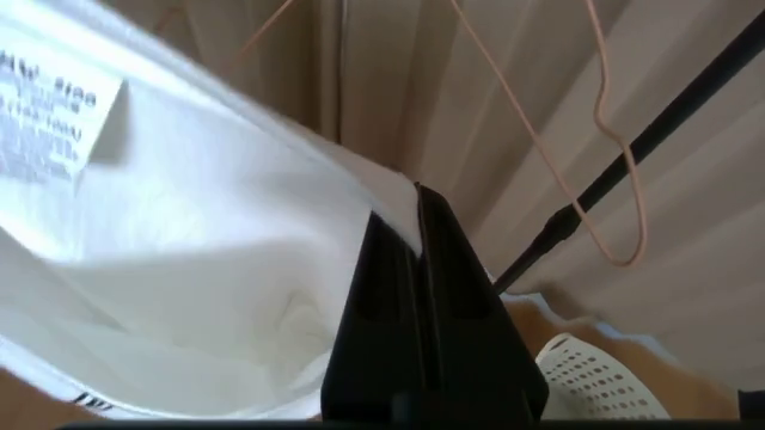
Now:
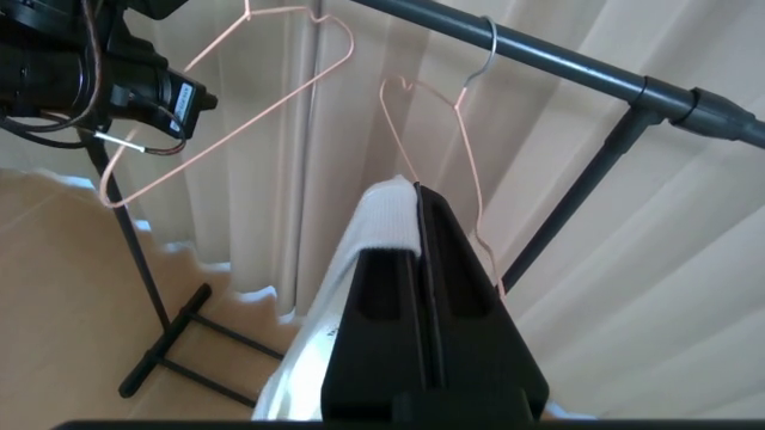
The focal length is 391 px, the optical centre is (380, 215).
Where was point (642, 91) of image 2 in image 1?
out of view
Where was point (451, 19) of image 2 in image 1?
out of view
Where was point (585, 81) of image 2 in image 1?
out of view
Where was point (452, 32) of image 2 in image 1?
out of view
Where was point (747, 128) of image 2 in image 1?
out of view
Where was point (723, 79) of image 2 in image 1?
out of view
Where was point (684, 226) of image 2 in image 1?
out of view
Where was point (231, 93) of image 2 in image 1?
out of view
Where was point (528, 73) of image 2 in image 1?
out of view
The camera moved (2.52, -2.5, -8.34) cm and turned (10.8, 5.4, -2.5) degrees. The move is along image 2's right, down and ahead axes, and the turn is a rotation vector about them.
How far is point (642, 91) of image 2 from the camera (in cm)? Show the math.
Same point in image 1: out of view, so can't triangulate
Depth: about 32.0 cm
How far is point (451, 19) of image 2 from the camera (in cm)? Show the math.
Same point in image 1: out of view, so can't triangulate
Depth: about 33.6 cm
